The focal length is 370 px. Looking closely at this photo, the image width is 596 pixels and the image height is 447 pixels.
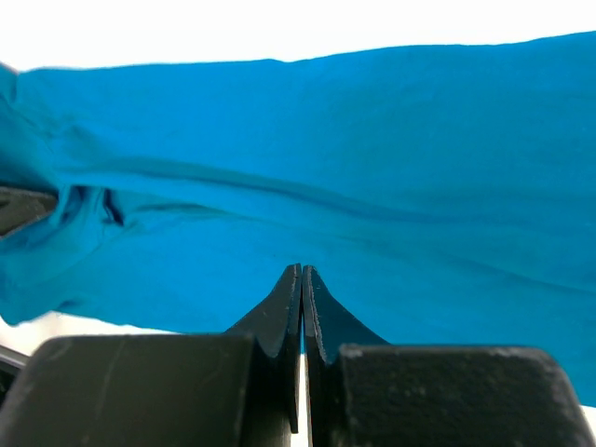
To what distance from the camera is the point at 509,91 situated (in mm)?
174

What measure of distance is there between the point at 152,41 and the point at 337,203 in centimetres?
16.4

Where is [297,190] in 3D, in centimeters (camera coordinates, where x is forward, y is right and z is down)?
(23.1, -0.5, -2.4)

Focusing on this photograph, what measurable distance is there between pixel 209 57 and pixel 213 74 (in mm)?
11

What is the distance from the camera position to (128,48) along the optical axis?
25.0 cm

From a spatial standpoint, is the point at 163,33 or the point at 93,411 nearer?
the point at 93,411

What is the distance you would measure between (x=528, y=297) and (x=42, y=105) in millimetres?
368

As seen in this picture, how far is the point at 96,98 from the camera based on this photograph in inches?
10.52

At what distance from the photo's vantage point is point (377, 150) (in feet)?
0.680

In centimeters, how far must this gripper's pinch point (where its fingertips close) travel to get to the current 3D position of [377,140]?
9.7

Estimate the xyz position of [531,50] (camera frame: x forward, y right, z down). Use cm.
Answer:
(16.6, 10.4, -8.2)

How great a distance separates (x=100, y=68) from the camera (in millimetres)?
258

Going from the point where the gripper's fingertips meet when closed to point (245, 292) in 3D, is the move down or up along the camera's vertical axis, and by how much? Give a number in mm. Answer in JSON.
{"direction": "down", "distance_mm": 29}

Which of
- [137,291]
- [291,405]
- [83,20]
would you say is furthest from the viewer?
[137,291]

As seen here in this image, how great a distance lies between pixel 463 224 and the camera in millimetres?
202

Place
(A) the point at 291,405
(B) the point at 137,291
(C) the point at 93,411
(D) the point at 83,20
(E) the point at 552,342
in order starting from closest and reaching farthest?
(C) the point at 93,411, (A) the point at 291,405, (E) the point at 552,342, (D) the point at 83,20, (B) the point at 137,291

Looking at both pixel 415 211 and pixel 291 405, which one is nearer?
pixel 291 405

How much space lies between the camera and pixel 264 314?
0.093 metres

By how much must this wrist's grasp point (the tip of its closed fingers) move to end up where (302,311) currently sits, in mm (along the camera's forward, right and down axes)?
(-49, 0, 5)

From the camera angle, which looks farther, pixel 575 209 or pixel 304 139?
pixel 304 139

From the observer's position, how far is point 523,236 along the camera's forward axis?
191 millimetres

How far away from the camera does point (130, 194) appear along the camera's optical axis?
28.2 centimetres

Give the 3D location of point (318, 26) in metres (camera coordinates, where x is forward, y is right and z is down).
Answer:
(0.198, 0.007, -0.111)

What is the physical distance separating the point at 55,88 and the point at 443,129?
28.4 centimetres

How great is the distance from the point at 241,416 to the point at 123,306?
340 mm

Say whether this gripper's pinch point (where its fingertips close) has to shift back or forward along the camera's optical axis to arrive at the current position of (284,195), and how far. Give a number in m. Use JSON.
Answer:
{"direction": "forward", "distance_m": 0.086}

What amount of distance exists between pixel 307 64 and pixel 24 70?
0.812 ft
